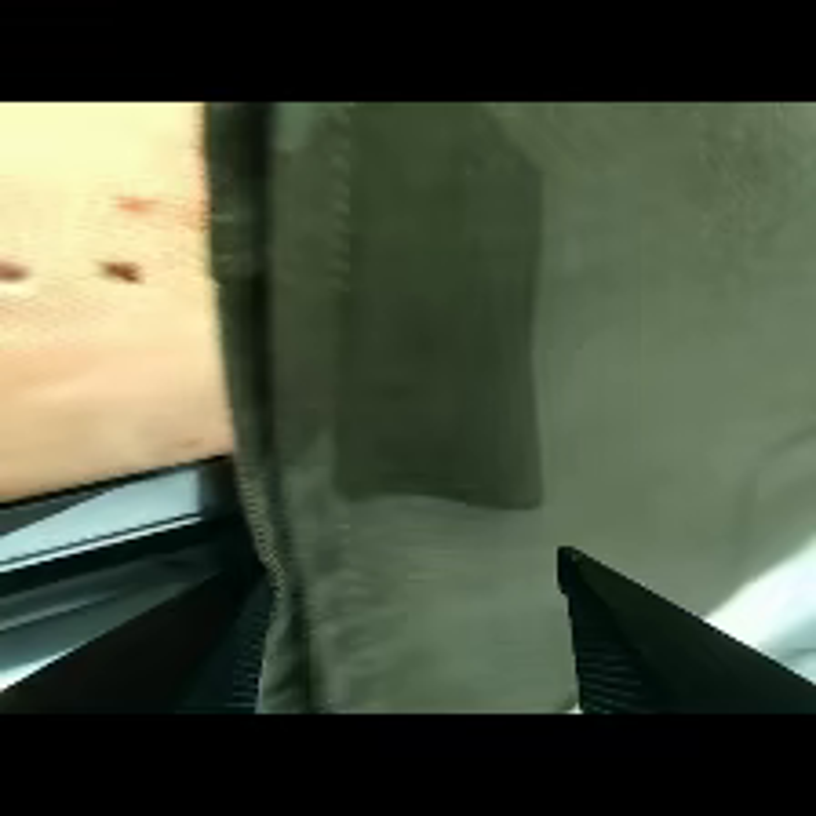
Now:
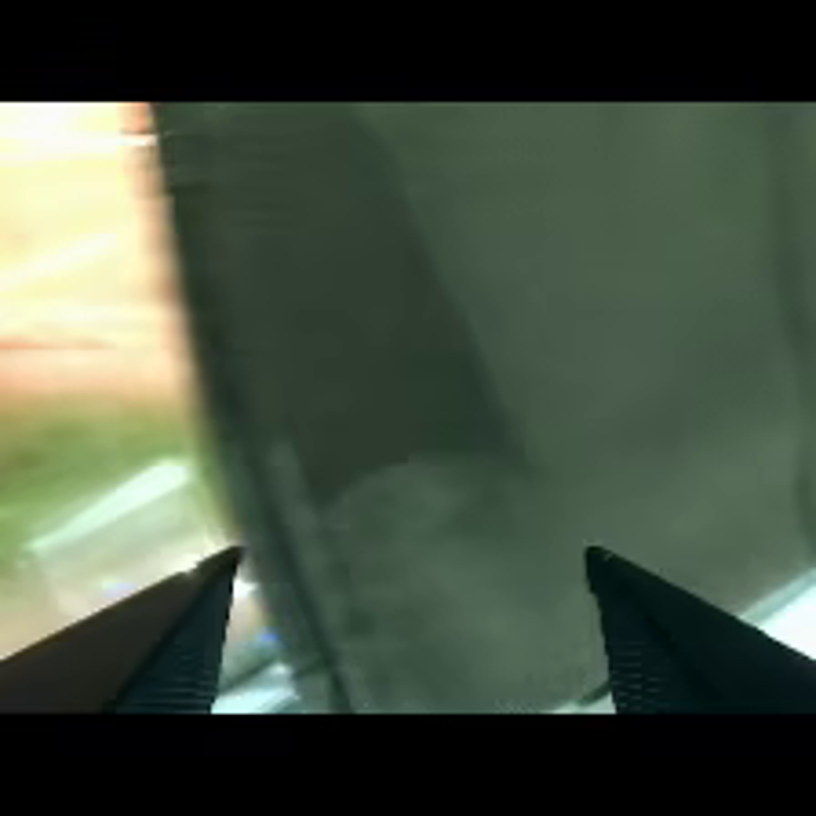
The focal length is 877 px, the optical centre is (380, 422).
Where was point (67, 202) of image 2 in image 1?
out of view
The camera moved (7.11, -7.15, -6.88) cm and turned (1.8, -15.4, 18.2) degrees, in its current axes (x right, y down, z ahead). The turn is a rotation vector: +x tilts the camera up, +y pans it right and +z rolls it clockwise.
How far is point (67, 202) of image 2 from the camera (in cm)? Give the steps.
Match in image 1: out of view, so can't triangulate
Depth ≈ 16.7 cm
